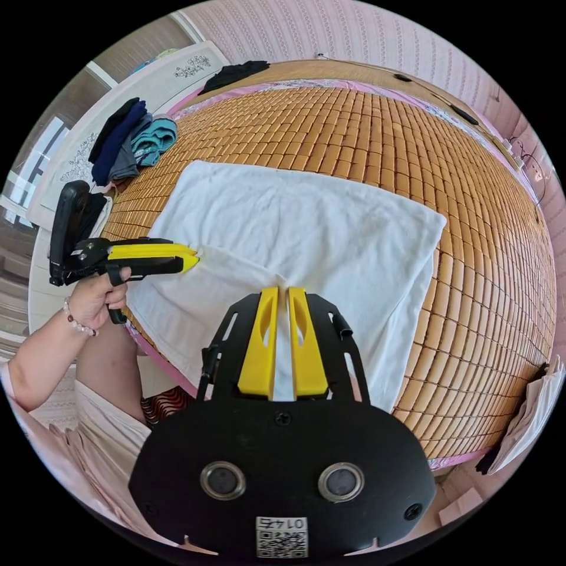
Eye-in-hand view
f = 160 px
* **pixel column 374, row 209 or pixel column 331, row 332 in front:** Pixel column 331, row 332.
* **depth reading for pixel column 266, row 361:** 0.07 metres.
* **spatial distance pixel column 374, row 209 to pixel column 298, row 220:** 0.10 metres.
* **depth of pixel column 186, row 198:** 0.25 metres.
